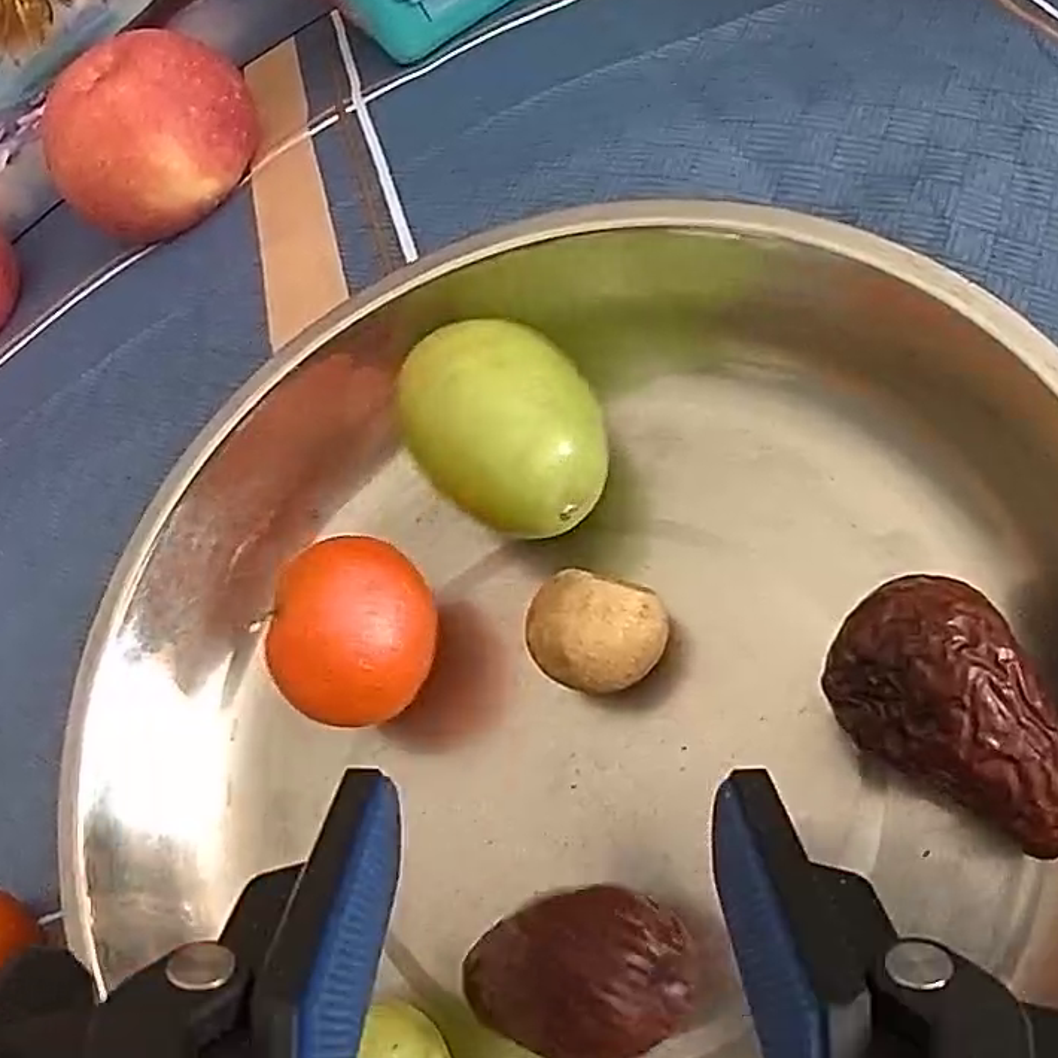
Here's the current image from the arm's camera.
[request] Relative to the small tan fruit seen at (596, 637), tell me if the large wrinkled brown fruit seen at (927, 677) is right or left in the image. Format: JSON
[reply] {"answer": "right"}
[request] Is the small tan fruit seen at (596, 637) too wide to fit between the fingers when they open to 0.4 in? Format: JSON
[reply] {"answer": true}
[request] Which horizontal direction does the steel bowl seen at (829, 420) take toward the small tan fruit seen at (596, 637) in this image, right or left? Format: JSON
[reply] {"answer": "left"}
